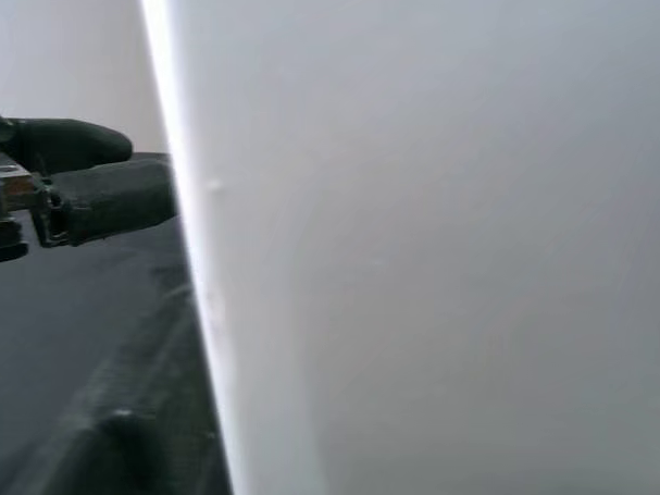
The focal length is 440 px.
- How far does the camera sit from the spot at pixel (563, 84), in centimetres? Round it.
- 7 centimetres
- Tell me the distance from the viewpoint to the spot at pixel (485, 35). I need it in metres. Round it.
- 0.06 metres
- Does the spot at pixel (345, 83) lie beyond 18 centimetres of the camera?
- No
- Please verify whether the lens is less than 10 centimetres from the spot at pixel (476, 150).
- Yes
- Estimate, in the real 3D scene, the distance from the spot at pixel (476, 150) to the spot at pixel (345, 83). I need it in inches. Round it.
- 1 inch
